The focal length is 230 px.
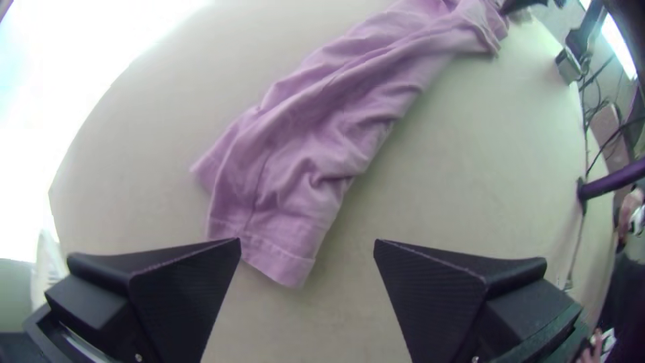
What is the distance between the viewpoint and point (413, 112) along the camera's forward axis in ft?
0.681

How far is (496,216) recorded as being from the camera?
0.178 metres

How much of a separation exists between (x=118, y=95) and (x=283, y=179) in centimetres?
31.3

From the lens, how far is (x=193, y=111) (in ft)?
0.732

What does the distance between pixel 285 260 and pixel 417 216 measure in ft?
0.382

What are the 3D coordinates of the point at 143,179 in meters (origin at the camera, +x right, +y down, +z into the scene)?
(-0.177, -0.007, 0.207)

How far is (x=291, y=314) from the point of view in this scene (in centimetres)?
17.0

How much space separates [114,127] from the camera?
23.1 cm

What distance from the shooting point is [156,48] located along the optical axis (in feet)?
0.871

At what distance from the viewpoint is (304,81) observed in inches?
7.94

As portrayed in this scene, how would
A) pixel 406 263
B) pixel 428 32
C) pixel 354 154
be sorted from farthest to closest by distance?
pixel 428 32
pixel 354 154
pixel 406 263

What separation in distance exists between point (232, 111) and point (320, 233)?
15.0 cm

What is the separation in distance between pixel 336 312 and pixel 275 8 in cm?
38.0

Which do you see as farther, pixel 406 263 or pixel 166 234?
pixel 166 234

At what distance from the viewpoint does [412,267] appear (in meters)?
0.072

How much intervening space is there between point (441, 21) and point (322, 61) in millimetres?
194

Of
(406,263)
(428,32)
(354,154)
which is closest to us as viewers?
(406,263)

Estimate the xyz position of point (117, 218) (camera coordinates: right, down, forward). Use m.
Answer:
(-0.214, 0.037, 0.198)

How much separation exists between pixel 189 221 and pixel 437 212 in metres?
0.225

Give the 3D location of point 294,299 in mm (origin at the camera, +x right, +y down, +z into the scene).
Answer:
(-10, 92, 173)

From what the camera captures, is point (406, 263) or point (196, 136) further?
point (196, 136)

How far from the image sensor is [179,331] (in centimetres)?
5.6
